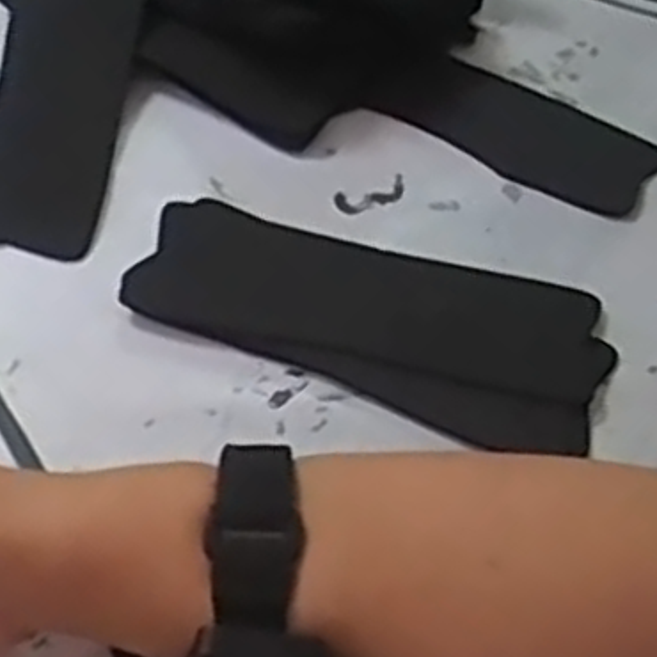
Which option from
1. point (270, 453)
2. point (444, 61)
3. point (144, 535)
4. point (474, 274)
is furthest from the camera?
point (444, 61)

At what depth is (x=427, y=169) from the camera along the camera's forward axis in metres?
0.57

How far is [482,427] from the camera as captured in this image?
1.482ft

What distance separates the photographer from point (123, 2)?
613 millimetres

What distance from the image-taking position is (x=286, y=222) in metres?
0.54

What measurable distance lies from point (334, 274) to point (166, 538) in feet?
0.64

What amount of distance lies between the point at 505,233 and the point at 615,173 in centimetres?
7.4

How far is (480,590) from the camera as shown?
0.33 m

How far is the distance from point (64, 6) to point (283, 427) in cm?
29.1

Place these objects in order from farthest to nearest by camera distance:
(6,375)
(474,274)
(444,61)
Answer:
(444,61) → (474,274) → (6,375)

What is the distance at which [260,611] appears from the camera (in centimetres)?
32.9

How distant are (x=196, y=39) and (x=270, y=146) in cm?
7.7

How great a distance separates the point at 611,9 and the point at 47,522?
507 mm

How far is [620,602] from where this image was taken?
32.6 cm

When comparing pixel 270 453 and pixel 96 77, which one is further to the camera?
pixel 96 77

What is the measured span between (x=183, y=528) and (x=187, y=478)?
0.67 inches

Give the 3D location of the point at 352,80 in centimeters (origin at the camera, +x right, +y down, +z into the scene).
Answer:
(1.2, -12.5, 59.1)

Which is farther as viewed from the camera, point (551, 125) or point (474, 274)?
point (551, 125)

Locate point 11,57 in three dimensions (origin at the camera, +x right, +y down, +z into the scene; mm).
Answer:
(-162, -138, 607)

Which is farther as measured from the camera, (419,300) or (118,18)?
(118,18)

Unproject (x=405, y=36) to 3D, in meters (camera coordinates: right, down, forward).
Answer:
(0.041, -0.153, 0.615)

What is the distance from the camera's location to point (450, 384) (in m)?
0.46

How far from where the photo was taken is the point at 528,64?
644 mm
